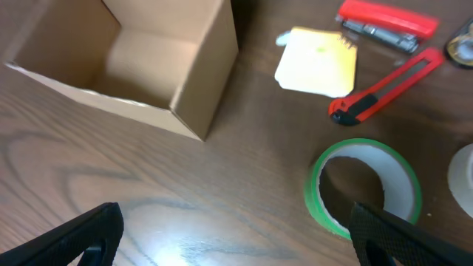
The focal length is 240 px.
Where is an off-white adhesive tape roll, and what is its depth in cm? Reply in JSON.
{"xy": [460, 168], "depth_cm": 23.0}
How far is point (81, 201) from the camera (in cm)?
28.7
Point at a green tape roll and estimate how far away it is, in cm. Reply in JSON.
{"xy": [375, 154], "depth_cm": 23.0}
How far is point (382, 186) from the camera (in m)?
0.250
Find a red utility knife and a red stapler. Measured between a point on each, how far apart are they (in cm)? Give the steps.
Red utility knife: pixel (352, 108), depth ≈ 26.8 cm
Red stapler: pixel (396, 26), depth ≈ 27.2 cm
Gap across the image ≈ 10.9 cm
Depth gap = 27.2 - 26.8 = 0.4 cm
Straight-line distance = √(gap across the image² + depth gap²) = √(10.9² + 0.4²) = 10.9 cm
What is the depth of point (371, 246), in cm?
7.9
